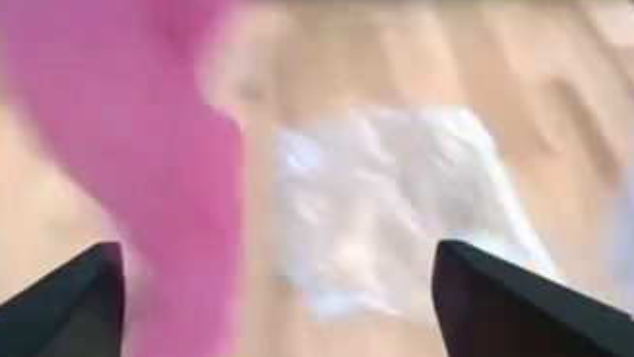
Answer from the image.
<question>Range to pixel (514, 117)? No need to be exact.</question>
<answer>approximately 47 centimeters</answer>
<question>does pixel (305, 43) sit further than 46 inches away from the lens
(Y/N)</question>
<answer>N</answer>
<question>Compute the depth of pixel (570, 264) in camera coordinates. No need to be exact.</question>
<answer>approximately 39 centimeters</answer>
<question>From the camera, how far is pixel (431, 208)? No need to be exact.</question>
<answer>approximately 41 centimeters</answer>
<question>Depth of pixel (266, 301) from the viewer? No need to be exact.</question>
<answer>approximately 35 centimeters</answer>
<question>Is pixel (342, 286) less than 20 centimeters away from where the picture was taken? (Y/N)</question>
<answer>N</answer>
